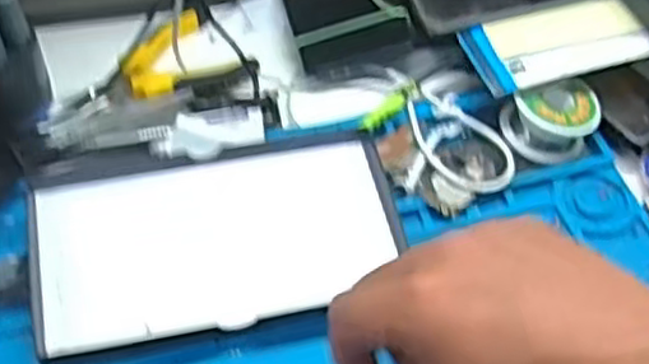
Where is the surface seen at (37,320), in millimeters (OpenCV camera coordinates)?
(-143, 69, 429)

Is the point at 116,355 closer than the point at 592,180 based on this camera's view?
Yes

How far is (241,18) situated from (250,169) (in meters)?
0.144

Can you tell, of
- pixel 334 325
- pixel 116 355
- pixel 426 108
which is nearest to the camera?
pixel 334 325

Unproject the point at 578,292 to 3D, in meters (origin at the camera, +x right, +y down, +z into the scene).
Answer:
(0.088, 0.038, 0.295)

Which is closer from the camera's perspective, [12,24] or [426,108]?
[12,24]

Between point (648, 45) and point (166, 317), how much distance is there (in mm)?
334

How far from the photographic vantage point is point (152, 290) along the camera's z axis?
456 mm

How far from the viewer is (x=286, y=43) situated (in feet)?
1.941

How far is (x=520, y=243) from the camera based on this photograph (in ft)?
1.027

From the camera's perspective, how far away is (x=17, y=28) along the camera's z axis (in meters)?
0.493

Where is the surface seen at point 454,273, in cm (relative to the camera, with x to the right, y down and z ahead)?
(4.5, 3.2, 29.8)

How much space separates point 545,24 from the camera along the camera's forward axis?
0.550 m

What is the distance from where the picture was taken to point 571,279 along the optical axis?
0.300 meters

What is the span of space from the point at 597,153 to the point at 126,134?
29.2cm

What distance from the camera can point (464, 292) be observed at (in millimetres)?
292

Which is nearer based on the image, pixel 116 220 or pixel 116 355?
pixel 116 355

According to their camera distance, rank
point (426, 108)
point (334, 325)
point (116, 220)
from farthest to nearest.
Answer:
1. point (426, 108)
2. point (116, 220)
3. point (334, 325)

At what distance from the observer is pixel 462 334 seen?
11.26 inches

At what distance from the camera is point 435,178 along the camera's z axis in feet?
1.664

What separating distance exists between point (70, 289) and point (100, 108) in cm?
13.7

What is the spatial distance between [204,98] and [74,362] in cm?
19.2

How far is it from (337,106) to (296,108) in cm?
2.7
